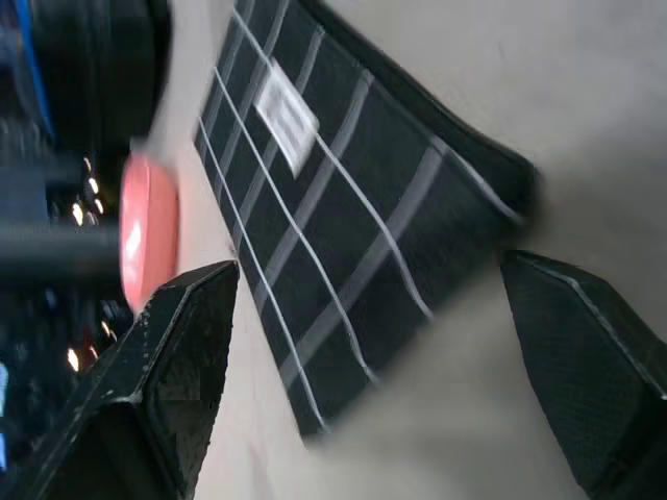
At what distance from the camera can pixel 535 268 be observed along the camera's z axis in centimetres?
8.2

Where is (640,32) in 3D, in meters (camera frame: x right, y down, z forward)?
(0.056, -0.041, 0.074)

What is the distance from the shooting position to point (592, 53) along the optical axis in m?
0.081

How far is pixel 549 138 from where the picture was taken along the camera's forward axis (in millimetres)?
87

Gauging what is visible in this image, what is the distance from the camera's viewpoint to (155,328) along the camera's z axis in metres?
0.064

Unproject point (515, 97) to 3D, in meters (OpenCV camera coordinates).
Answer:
(0.041, -0.036, 0.093)

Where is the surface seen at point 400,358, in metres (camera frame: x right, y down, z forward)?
(0.020, 0.031, 0.119)

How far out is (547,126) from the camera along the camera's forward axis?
87 mm

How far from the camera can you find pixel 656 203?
0.073 m

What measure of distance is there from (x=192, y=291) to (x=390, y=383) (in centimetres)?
7.4

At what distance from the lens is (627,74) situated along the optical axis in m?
0.076

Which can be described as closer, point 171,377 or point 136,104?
point 171,377

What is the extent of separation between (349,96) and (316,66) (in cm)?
2.9

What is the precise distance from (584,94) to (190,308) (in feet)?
0.283

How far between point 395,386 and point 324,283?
4.4 cm

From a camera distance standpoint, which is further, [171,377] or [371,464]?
[371,464]

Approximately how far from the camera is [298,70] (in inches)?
6.48

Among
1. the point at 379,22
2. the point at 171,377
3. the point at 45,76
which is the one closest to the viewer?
the point at 171,377

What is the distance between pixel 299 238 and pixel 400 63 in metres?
0.073

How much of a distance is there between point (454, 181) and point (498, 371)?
1.79 inches

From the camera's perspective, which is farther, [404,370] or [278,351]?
[278,351]

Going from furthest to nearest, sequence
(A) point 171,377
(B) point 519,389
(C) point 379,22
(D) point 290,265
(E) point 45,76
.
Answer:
(E) point 45,76, (D) point 290,265, (C) point 379,22, (B) point 519,389, (A) point 171,377

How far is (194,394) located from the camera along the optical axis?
2.73 inches
